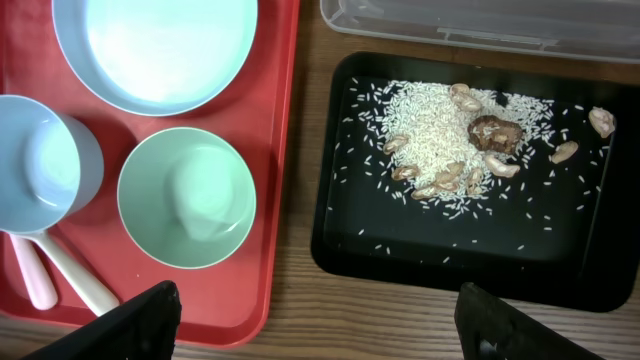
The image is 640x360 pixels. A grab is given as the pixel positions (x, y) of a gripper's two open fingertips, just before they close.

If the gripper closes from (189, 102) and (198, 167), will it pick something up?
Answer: Yes

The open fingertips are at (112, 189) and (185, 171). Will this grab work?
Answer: Yes

